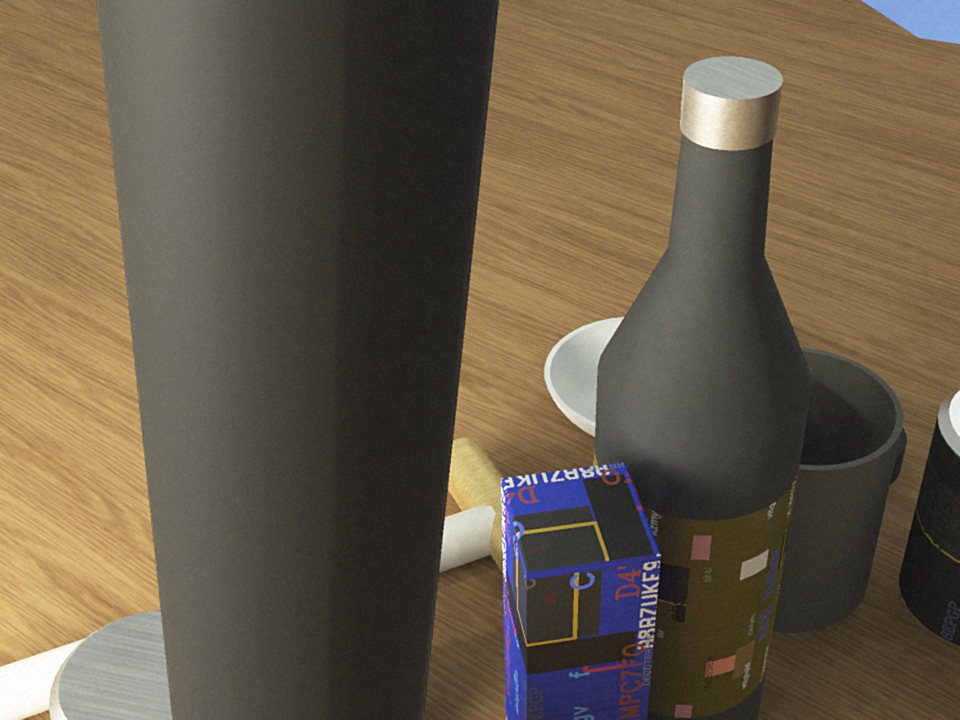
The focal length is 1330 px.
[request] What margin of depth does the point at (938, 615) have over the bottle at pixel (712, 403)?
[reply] The additional distance from the camera to the point at (938, 615), beyond the bottle at pixel (712, 403), is 161 mm.
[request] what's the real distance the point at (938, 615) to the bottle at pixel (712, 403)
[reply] The straight-line distance between the point at (938, 615) and the bottle at pixel (712, 403) is 231 mm.
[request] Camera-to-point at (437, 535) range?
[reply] The point at (437, 535) is at a depth of 264 mm.
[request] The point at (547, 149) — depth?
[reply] Measured from the camera, the point at (547, 149) is 998 mm away.
